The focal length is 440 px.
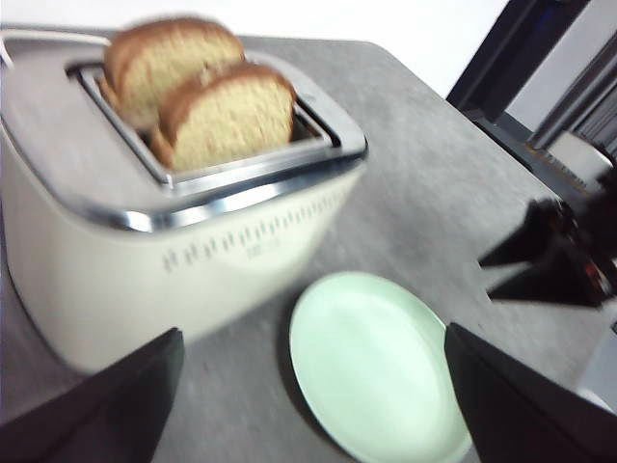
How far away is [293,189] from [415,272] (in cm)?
33.1

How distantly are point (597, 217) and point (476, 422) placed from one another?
0.276m

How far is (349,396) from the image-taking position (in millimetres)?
410

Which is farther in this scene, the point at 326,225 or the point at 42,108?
the point at 326,225

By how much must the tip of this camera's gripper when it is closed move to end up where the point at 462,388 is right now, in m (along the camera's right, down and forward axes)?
(0.035, 0.009, -0.014)

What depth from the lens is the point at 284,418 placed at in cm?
37.6

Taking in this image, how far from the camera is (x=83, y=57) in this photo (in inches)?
11.35

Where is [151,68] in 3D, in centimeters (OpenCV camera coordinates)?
(-10.4, -10.4, 27.9)

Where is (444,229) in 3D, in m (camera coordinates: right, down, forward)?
(0.201, -0.004, 0.682)

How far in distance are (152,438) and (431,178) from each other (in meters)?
0.728

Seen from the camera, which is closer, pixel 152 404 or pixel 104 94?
pixel 152 404

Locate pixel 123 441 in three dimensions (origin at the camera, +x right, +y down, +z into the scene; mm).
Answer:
(-40, 44, 92)

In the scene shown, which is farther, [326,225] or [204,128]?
[326,225]

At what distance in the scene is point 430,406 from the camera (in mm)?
440

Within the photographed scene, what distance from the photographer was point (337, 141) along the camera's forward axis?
1.157ft

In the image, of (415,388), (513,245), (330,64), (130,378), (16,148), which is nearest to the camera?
(130,378)

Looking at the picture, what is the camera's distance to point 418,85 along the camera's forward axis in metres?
1.076

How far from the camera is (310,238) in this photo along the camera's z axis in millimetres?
396

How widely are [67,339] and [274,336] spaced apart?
0.184 m

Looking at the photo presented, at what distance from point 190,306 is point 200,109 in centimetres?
14.2

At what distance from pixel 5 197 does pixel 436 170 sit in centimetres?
67.5

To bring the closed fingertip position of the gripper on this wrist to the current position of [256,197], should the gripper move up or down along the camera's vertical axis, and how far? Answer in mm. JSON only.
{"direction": "up", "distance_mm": 51}

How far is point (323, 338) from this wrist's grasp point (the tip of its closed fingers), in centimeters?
33.2

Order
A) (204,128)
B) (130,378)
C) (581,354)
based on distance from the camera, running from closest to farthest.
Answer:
1. (130,378)
2. (204,128)
3. (581,354)

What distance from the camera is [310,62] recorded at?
2.972ft

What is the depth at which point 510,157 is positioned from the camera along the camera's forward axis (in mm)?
990

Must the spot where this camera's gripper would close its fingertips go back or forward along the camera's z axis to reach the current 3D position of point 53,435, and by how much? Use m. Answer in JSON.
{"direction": "back", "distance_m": 0.050}
